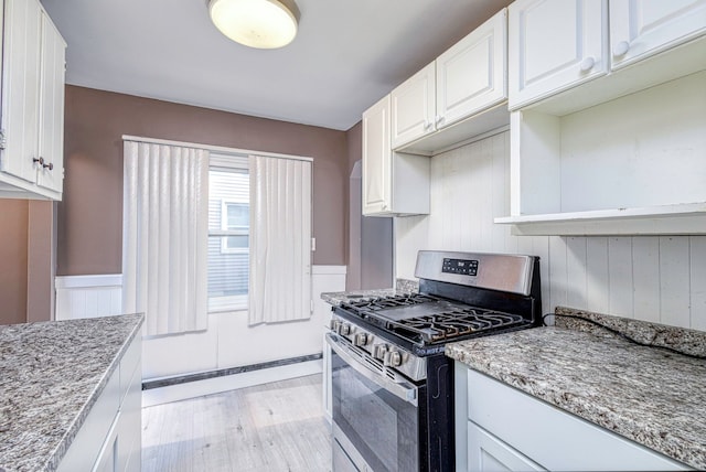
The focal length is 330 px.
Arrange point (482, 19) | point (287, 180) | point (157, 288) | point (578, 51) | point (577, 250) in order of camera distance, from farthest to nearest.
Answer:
point (287, 180) > point (157, 288) > point (482, 19) > point (577, 250) > point (578, 51)

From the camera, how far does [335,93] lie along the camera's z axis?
252 centimetres

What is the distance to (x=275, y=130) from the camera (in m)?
3.09

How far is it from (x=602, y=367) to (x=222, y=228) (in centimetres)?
279

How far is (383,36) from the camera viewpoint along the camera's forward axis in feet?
5.91

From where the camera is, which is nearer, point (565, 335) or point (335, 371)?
point (565, 335)

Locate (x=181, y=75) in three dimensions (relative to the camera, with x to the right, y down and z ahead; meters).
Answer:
(-1.18, -1.11, 2.26)

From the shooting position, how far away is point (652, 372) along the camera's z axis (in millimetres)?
901

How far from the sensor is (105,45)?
1918 mm

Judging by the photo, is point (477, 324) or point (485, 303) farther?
point (485, 303)

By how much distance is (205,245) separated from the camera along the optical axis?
275 cm

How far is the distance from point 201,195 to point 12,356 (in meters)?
1.85

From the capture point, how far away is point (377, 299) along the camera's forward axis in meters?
1.91

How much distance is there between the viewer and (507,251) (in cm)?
167

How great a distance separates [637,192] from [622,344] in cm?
54

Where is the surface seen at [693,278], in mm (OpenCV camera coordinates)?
(1112, 139, 1068)

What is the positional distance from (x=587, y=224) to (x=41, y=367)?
1827mm

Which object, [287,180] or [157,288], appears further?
[287,180]

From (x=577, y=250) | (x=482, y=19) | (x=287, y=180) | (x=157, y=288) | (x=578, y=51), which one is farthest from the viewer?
(x=287, y=180)

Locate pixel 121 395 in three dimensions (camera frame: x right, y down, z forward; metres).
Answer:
(-0.82, 0.57, 1.17)

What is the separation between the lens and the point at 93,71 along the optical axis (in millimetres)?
2203

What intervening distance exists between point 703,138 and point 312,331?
2.89 meters

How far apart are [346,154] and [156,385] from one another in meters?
2.63
